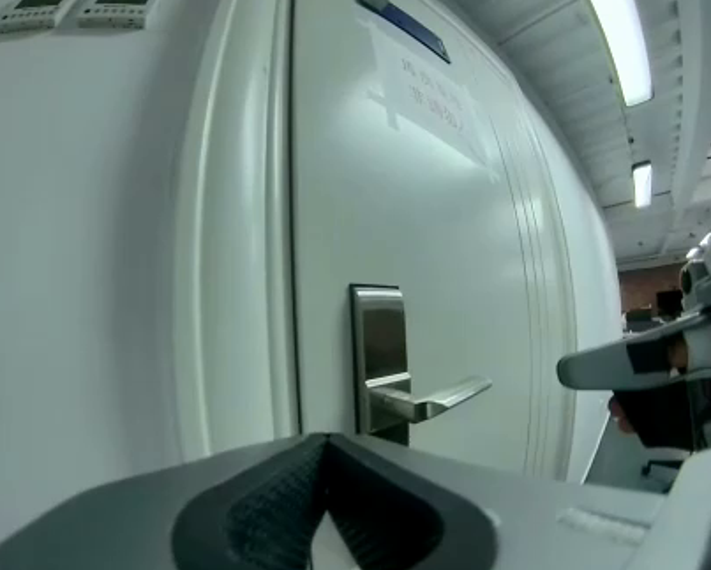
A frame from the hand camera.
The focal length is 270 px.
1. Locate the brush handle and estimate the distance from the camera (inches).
Not visible
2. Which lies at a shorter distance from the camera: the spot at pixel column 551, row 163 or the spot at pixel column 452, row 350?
The spot at pixel column 452, row 350
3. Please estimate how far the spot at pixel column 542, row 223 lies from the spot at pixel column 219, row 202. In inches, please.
32.8 inches
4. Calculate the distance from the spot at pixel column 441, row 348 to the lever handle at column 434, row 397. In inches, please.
4.3 inches
